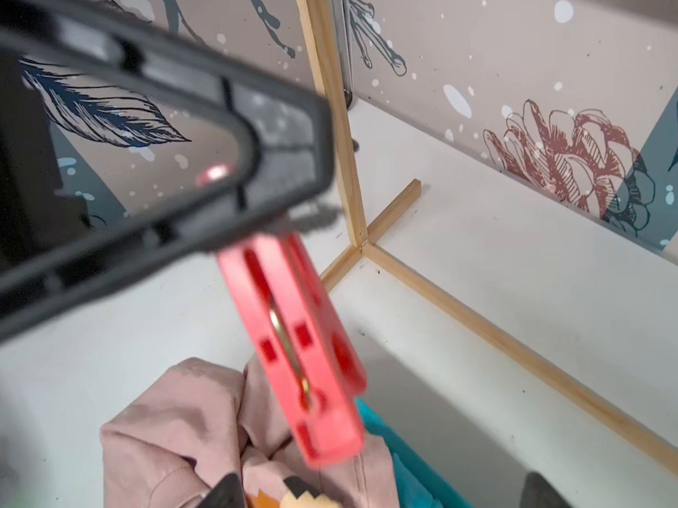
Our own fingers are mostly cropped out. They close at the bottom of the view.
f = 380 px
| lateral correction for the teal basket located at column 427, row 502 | right |
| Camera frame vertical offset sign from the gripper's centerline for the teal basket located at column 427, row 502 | down |
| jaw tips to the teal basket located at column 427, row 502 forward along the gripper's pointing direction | 9cm |
